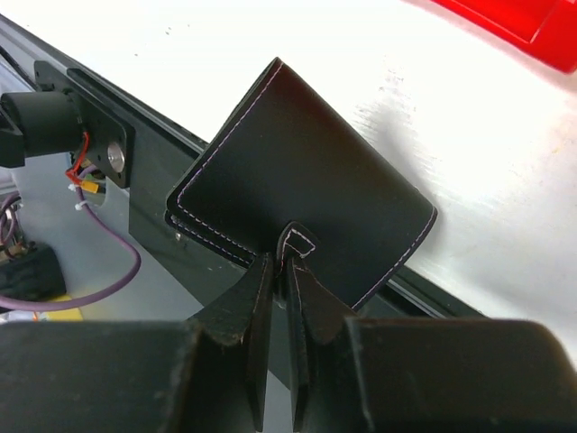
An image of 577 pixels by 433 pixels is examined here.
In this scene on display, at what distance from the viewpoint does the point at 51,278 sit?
1.961 feet

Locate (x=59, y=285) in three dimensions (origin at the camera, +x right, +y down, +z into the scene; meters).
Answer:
(-0.388, 0.120, 0.601)

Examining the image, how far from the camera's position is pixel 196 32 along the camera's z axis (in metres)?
0.247

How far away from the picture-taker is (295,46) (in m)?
0.200

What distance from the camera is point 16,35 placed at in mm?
448

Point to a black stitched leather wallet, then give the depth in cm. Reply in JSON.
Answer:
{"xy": [297, 171], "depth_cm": 13.7}

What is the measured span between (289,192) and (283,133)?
0.022 m

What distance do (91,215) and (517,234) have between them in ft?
1.460

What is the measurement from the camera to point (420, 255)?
188 mm

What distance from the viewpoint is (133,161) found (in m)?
0.347

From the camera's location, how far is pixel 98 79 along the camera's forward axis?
35.2 centimetres

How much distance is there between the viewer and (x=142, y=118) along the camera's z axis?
32.1 centimetres

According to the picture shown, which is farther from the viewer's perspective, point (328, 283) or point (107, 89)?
point (107, 89)

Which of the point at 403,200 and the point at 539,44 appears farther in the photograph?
the point at 403,200

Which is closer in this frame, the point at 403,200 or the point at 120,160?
the point at 403,200

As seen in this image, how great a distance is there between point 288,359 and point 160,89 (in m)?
0.242

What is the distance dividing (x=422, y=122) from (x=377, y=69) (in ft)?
0.115

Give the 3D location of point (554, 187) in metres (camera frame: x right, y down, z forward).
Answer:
(0.109, -0.011, 0.143)
